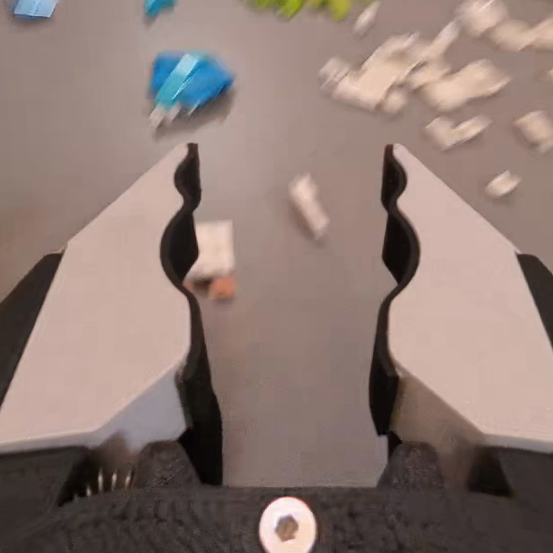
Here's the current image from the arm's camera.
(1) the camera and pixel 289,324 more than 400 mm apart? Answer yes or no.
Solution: no
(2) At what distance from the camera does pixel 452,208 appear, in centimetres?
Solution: about 10.3 cm
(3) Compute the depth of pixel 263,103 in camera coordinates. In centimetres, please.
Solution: about 24.4 cm
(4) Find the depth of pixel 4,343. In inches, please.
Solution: about 3.1 in
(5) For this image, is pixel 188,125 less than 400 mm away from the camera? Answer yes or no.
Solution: yes
